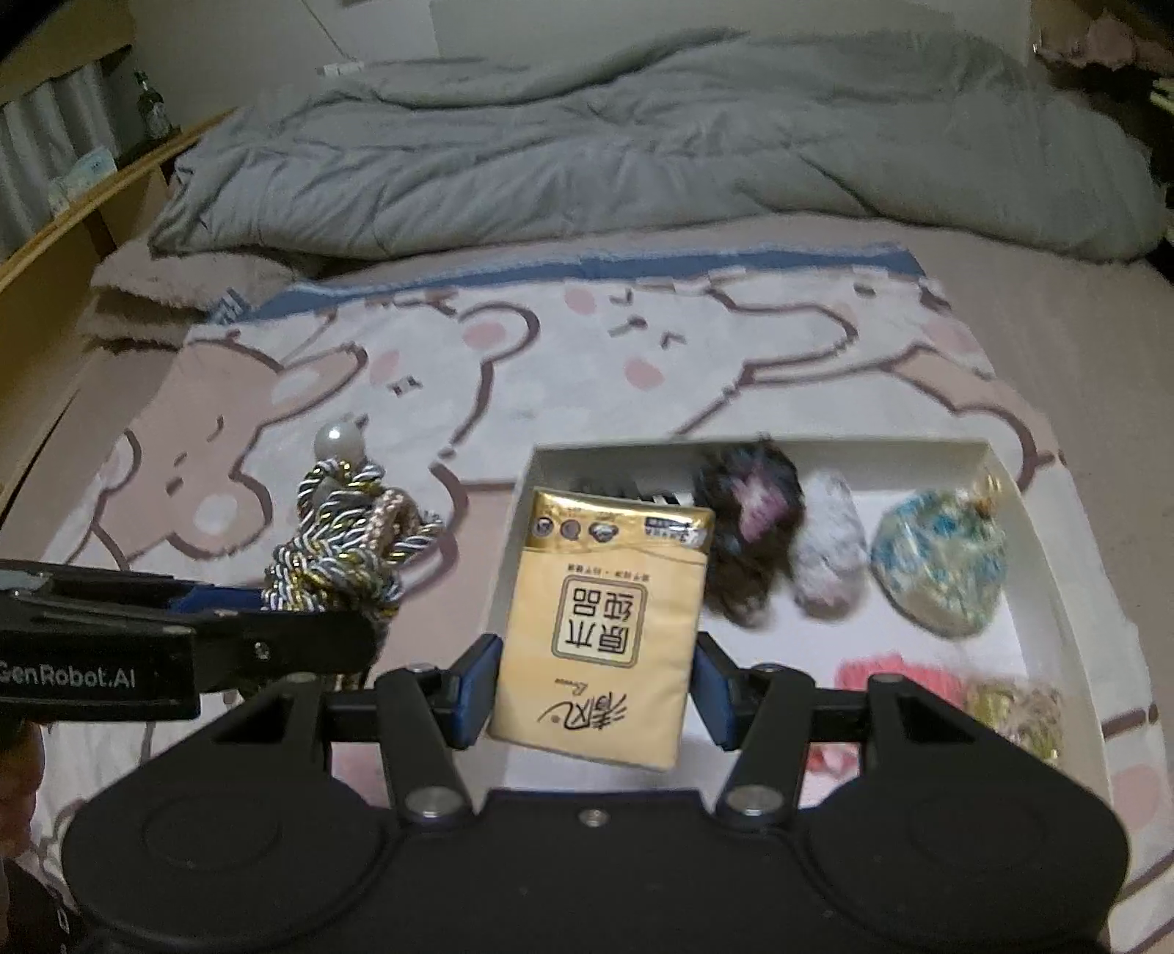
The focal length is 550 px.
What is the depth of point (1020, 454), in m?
0.315
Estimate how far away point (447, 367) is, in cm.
48.6
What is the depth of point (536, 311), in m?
0.522
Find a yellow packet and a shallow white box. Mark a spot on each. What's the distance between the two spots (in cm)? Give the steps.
Yellow packet: at (601, 630), depth ~ 12.5 cm
Shallow white box: at (1029, 637), depth ~ 24.4 cm
Gap in the image plane ~ 26.0 cm
Depth gap = 24.4 - 12.5 = 11.9 cm
Straight-line distance = sqrt(gap in the image plane**2 + depth gap**2) = sqrt(26.0**2 + 11.9**2) = 28.6 cm
